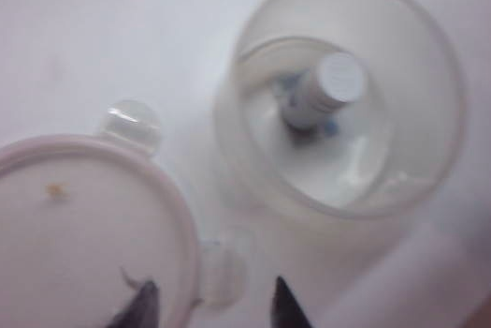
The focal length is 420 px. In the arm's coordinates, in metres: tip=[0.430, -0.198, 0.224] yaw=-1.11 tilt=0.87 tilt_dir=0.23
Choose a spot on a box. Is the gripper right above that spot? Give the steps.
Box: at (342, 97)
Where the gripper would land: (161, 281)
Error right in the picture ~ 0.092 m
Error up in the picture ~ 0.106 m
Picture right, in the arm's axes = (cos(yaw), sin(yaw)) = (cos(-1.11), sin(-1.11)) = (0.445, -0.896)
Picture up, in the arm's axes = (-sin(yaw), cos(yaw)) = (0.896, 0.445)
Move = error right * picture right + error up * picture up = 0.092 * (0.445, -0.896) + 0.106 * (0.896, 0.445) = (0.136, -0.035) m
New position = tip + move = (0.430, -0.198) + (0.136, -0.035) = (0.566, -0.233) m
Distance to move = sqrt(0.136**2 + (-0.035)**2) = 0.140 m
Lined up (within 0.02 m)? 0.140 >= 0.02, so no
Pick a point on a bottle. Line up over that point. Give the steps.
Bottle: at (324, 91)
Where the gripper would land: (161, 281)
Error right in the picture ~ 0.081 m
Error up in the picture ~ 0.111 m
Picture right, in the arm's axes = (cos(yaw), sin(yaw)) = (cos(-1.11), sin(-1.11)) = (0.445, -0.896)
Picture up, in the arm's axes = (-sin(yaw), cos(yaw)) = (0.896, 0.445)
Move = error right * picture right + error up * picture up = 0.081 * (0.445, -0.896) + 0.111 * (0.896, 0.445) = (0.136, -0.023) m
New position = tip + move = (0.430, -0.198) + (0.136, -0.023) = (0.566, -0.221) m
Distance to move = sqrt(0.136**2 + (-0.023)**2) = 0.138 m
Lined up before moving (within 0.02 m)? 0.138 >= 0.02, so no
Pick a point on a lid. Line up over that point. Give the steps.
Lid: at (64, 243)
Where the gripper would land: (161, 281)
Error right in the picture ~ -0.058 m
Error up in the picture ~ 0.021 m
Picture right, in the arm's axes = (cos(yaw), sin(yaw)) = (cos(-1.11), sin(-1.11)) = (0.445, -0.896)
Picture up, in the arm's axes = (-sin(yaw), cos(yaw)) = (0.896, 0.445)
Move = error right * picture right + error up * picture up = -0.058 * (0.445, -0.896) + 0.021 * (0.896, 0.445) = (-0.007, 0.061) m
New position = tip + move = (0.430, -0.198) + (-0.007, 0.061) = (0.423, -0.137) m
Distance to move = sqrt((-0.007)**2 + 0.061**2) = 0.061 m
Lined up before moving (within 0.02 m)? 0.061 >= 0.02, so no
